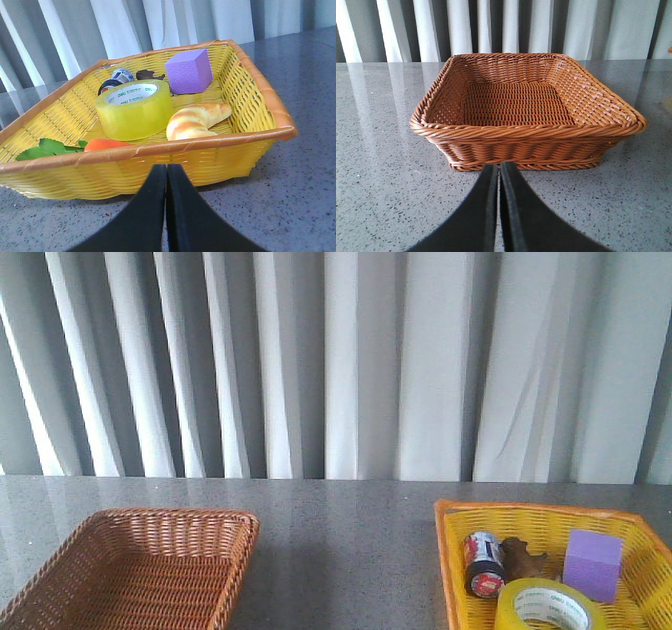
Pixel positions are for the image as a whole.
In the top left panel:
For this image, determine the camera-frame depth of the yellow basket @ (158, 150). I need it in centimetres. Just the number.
19.2
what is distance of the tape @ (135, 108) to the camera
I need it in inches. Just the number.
13.3
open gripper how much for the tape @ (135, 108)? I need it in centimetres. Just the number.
10.5
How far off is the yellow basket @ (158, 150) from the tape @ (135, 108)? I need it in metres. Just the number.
0.155
